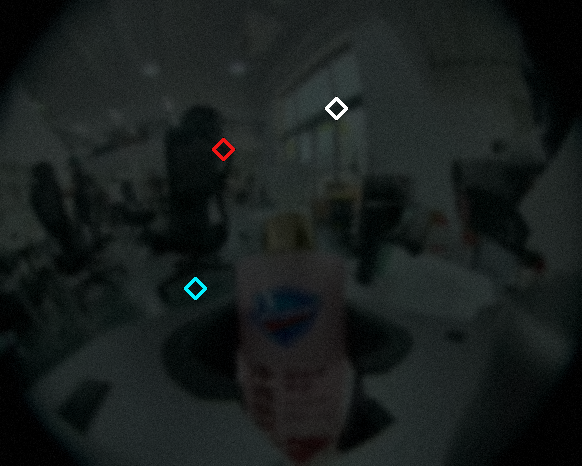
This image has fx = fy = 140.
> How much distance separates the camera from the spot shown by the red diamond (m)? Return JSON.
{"result_m": 0.79}
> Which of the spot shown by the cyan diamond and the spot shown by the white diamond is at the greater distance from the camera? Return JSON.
{"result": "spot shown by the white diamond"}
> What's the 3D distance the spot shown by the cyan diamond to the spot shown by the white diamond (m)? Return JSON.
{"result_m": 4.89}
